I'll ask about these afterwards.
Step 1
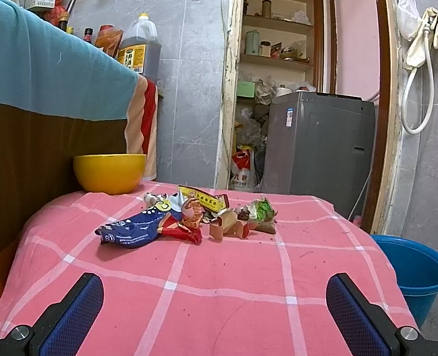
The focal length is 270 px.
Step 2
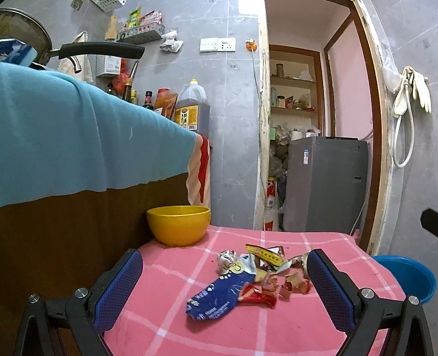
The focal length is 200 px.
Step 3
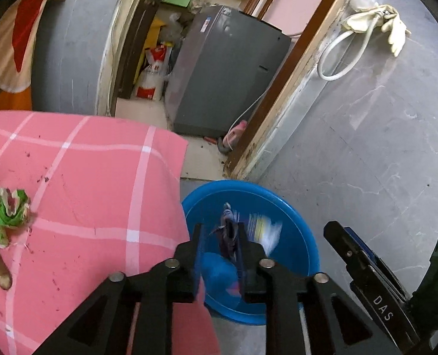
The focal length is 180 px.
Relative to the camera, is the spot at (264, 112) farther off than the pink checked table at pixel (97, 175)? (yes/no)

yes

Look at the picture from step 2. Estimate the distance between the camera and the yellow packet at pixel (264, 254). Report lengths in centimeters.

~29.9 cm

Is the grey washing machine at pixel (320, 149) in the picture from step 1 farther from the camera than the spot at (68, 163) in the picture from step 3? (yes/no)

yes

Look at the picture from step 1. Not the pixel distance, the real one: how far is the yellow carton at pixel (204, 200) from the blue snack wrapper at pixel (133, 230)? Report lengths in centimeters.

~13.1 cm

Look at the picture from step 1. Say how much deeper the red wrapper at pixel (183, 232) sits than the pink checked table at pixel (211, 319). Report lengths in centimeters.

~10.7 cm

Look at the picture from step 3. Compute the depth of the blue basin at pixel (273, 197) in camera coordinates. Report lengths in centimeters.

~37.0 cm

